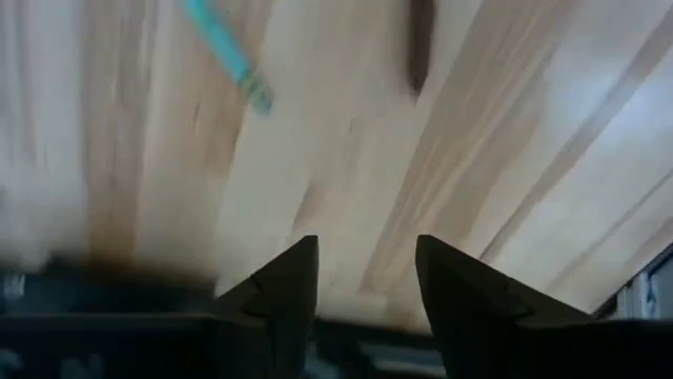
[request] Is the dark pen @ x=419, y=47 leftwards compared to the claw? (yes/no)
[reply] no
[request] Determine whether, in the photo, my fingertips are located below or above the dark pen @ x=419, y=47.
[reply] In the photo, the fingertips are below the dark pen @ x=419, y=47.
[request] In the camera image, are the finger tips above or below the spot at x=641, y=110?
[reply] In the camera image, the finger tips are below the spot at x=641, y=110.
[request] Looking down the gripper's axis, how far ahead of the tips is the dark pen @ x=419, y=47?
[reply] Close to 8.2 cm.
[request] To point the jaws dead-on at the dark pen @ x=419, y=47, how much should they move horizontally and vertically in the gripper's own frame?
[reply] It's 2.8 cm to the right and 6.5 cm up in the gripper's frame.
